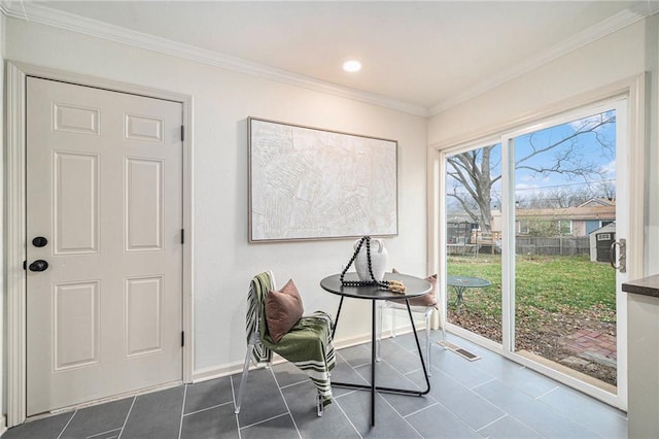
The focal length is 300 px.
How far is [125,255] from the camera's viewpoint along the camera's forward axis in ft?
6.58

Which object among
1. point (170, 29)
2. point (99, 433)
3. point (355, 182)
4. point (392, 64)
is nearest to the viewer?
point (99, 433)

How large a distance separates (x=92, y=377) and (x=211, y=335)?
74cm

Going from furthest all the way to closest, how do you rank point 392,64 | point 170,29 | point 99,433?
point 392,64, point 170,29, point 99,433

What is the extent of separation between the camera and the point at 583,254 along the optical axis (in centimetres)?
213

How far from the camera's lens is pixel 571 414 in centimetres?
181

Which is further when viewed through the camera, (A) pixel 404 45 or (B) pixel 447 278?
(B) pixel 447 278

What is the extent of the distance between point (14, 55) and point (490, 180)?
3.58 meters

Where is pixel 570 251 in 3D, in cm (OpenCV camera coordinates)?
(178, 24, 220)

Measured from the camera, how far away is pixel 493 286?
9.04ft

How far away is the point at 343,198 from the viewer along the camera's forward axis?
110 inches

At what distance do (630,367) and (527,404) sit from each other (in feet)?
2.62

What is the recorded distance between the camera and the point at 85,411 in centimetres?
184

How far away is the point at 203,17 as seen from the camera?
73.3 inches

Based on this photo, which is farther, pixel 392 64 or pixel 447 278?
pixel 447 278

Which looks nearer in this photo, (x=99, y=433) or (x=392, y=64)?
(x=99, y=433)

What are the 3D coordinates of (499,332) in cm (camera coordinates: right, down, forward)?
(155, 102, 271)

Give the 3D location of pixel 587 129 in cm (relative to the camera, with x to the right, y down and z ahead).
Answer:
(183, -64, 211)

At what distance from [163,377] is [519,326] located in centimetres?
283

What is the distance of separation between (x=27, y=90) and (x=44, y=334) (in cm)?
147

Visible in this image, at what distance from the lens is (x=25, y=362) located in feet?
5.80

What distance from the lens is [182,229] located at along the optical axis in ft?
7.09

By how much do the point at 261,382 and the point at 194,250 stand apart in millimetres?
1085
